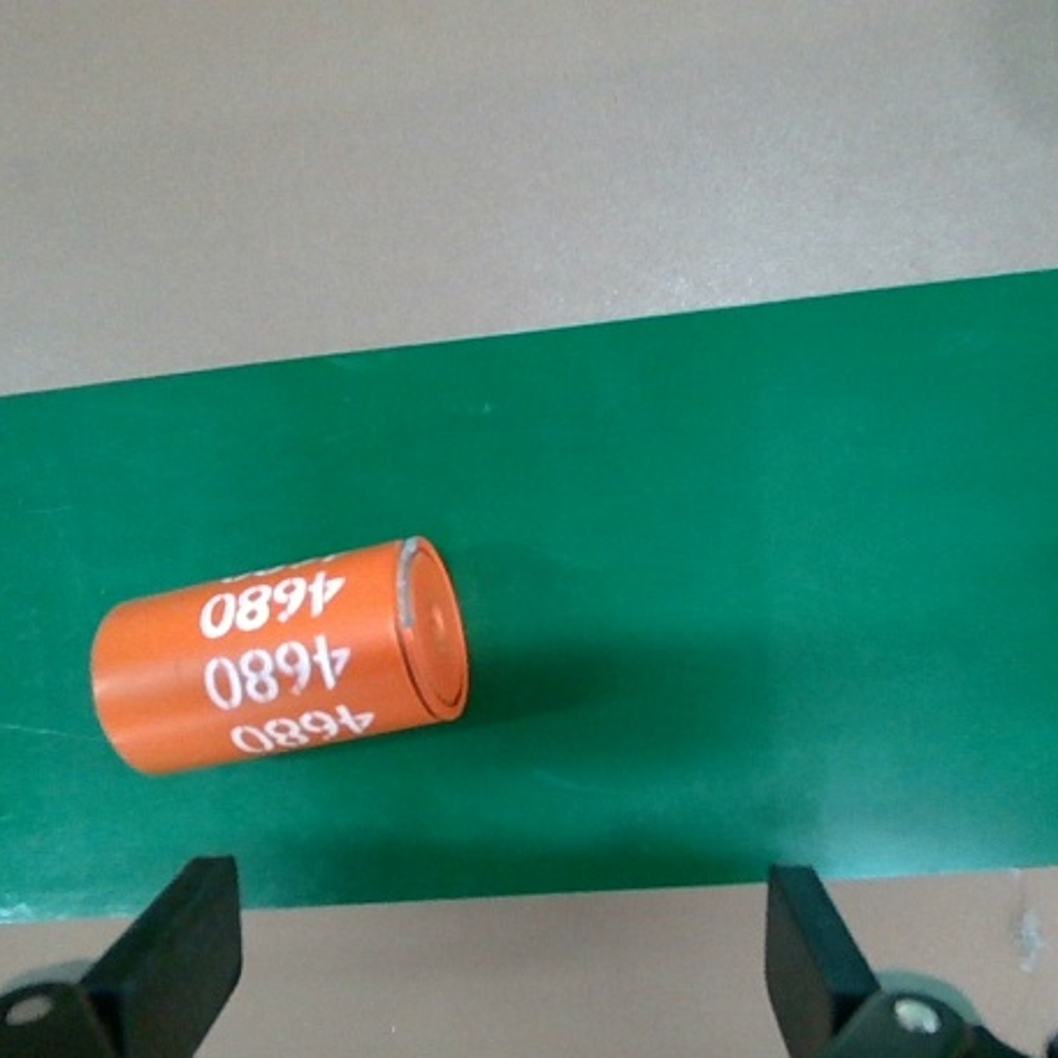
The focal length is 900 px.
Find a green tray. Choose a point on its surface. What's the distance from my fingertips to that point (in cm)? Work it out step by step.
Where the fingertips would meet: pixel (510, 887), depth ~ 16.4 cm
Green tray: pixel (824, 574), depth ~ 22.7 cm
Forward = object depth - fingertip depth = 22.7 - 16.4 = 6.3 cm
Right of the fingertips ~ 7.5 cm
Down from the fingertips ~ -5.6 cm
Straight-line distance = sqrt(forward**2 + right**2 + down**2) = sqrt(6.3**2 + 7.5**2 + (-5.6)**2) = 11.3 cm
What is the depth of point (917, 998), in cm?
10.7
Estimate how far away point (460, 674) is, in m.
0.227
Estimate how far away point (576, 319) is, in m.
0.299
